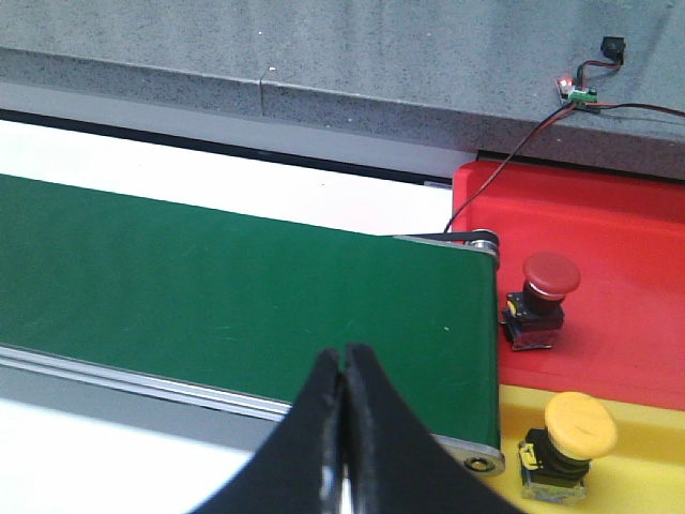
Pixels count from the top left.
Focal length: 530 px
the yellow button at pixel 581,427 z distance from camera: 0.285 meters
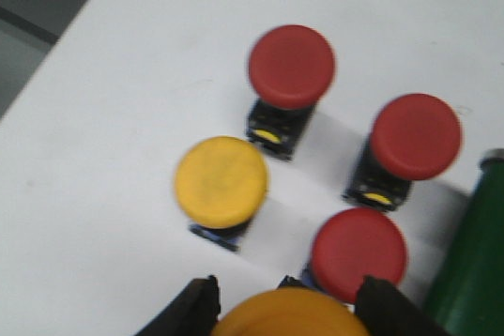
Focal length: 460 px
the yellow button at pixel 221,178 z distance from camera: 0.182 meters
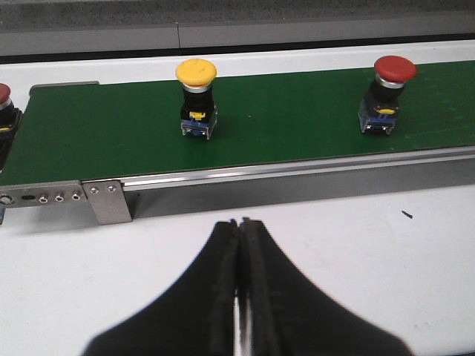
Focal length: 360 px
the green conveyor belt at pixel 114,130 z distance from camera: 0.381 meters
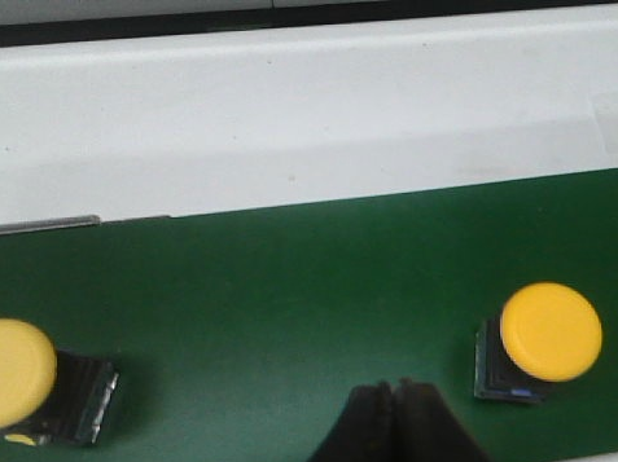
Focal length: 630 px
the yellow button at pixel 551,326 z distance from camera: 0.249 meters
